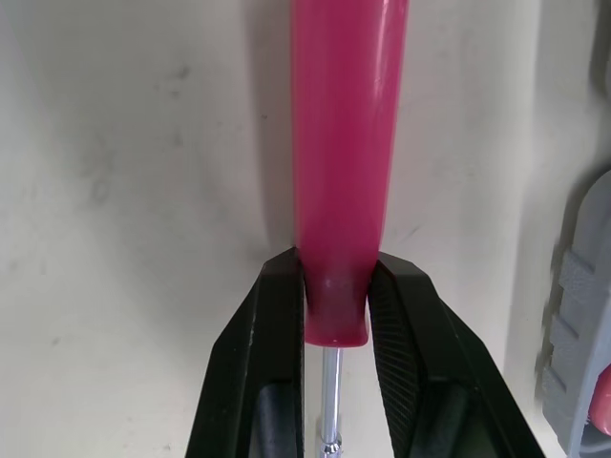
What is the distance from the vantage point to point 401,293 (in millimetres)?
73

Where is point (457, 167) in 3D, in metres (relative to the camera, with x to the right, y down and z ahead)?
(0.039, -0.017, 0.093)

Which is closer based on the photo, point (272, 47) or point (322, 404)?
point (272, 47)

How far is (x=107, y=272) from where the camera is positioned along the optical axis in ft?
0.31

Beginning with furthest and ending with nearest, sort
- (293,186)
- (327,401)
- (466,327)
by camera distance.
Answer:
(327,401) → (293,186) → (466,327)

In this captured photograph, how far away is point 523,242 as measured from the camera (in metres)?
0.11

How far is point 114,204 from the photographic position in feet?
0.28

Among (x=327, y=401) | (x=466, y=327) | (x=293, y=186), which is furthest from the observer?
(x=327, y=401)

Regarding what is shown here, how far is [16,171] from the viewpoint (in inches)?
3.12

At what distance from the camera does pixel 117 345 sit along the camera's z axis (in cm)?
10.6

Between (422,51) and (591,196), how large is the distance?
0.05m

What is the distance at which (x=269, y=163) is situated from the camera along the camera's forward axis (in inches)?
3.42

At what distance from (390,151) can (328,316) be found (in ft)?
0.14

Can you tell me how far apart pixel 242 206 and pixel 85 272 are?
0.04 m

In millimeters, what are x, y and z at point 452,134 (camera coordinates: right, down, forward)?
(36, -24, 89)

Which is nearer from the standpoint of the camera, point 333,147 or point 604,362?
point 333,147

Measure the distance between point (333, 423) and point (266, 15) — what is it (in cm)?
11.8

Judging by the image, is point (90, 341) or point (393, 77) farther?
point (90, 341)

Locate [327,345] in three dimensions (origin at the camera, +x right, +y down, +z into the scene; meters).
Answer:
(0.006, 0.028, 0.095)

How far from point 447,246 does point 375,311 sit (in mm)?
33

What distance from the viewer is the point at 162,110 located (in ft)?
0.26

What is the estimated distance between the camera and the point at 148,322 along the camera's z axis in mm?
103

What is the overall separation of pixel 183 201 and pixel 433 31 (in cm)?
6.6
